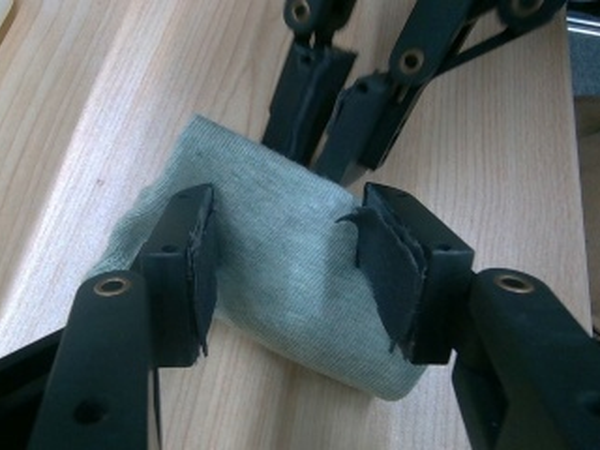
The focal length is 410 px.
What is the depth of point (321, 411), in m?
0.112
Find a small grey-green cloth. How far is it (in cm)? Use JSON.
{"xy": [295, 299], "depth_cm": 10.1}
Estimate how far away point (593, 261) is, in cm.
17.9
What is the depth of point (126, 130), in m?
0.144
